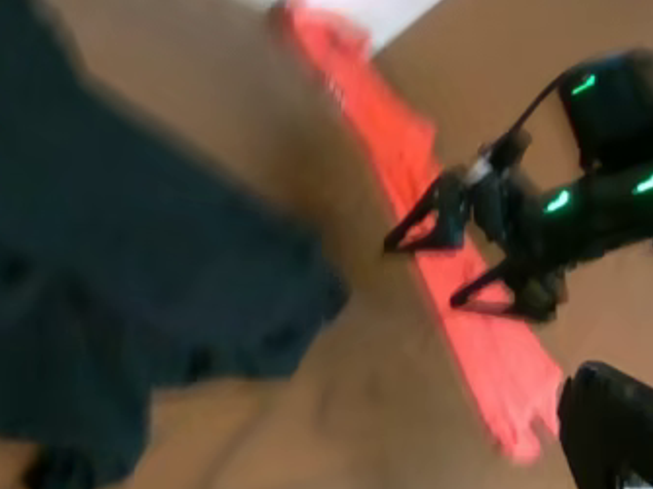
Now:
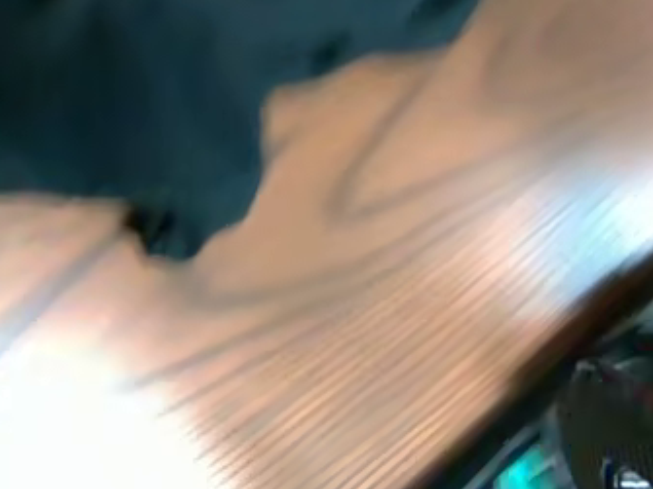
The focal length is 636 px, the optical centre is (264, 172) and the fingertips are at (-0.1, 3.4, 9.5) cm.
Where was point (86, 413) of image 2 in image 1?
out of view
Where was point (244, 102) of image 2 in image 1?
[138, 385]
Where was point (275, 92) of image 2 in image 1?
[157, 394]
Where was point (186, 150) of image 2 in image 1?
[93, 410]
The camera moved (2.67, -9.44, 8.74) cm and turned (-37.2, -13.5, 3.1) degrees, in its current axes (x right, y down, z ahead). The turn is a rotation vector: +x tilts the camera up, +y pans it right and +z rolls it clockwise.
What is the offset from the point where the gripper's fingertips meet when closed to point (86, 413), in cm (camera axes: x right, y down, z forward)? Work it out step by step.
In image 1: out of view, so can't triangulate
Depth by eye: about 26.3 cm
Right of the camera = (x - centre x) * depth / focal length = (86 - 264) * 26.3 / 636 = -7.4 cm
Down from the camera = (y - centre y) * depth / focal length = (413 - 172) * 26.3 / 636 = 10.0 cm
Offset = (right, down, depth) - fingertips = (-7.4, 10.0, 26.3) - (-0.1, 3.4, 9.5) = (-7.3, 6.6, 16.8) cm
Would closing now pinch that exact spot? no
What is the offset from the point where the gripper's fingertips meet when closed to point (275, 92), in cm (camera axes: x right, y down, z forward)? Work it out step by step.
In image 1: (157, 394)
Lens distortion: small
Without the rotation = (157, 394) rotated by (37.2, 13.5, -3.1) degrees = (314, -35)
Disparity in y = -35 - 92 = -127 px
Pixels from centre = -35 - 172 = -207 px
Depth = (focal length * move down - pixels from centre * move ahead) / disparity = (636 * (-9.44) - (-207) * 8.74) / (-127) = (-6003.84 - (-1809.18)) / (-127) = -4194.66 / (-127) = 33.0 cm
Right of the camera = (x - centre x) * depth / focal length = (275 - 264) * 33.0 / 636 = 0.6 cm
Down from the camera = (y - centre y) * depth / focal length = (92 - 172) * 33.0 / 636 = -4.2 cm
Offset = (right, down, depth) - fingertips = (0.6, -4.2, 33.0) - (-0.1, 3.4, 9.5) = (0.7, -7.6, 23.5) cm
Would closing now pinch that exact spot? no
